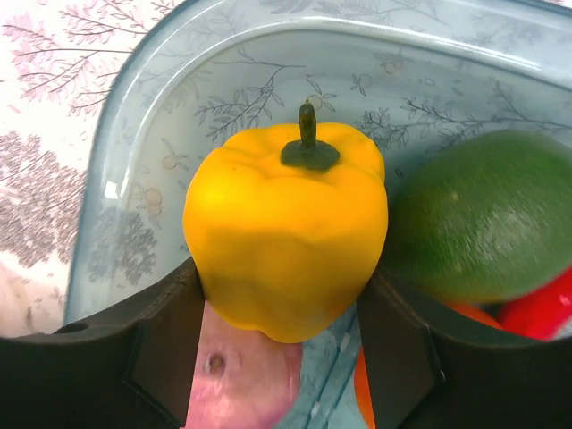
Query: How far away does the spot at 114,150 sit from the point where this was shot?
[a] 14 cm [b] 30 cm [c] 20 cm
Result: [c]
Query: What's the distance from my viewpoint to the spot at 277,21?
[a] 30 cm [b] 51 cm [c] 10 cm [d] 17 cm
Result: [d]
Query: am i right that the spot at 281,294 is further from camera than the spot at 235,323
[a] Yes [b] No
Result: [b]
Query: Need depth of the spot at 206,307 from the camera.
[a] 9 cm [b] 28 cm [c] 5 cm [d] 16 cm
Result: [d]
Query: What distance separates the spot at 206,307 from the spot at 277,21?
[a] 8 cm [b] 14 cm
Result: [b]
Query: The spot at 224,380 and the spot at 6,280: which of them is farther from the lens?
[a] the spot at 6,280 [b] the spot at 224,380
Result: [a]
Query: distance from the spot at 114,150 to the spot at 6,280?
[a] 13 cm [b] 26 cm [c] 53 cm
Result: [a]
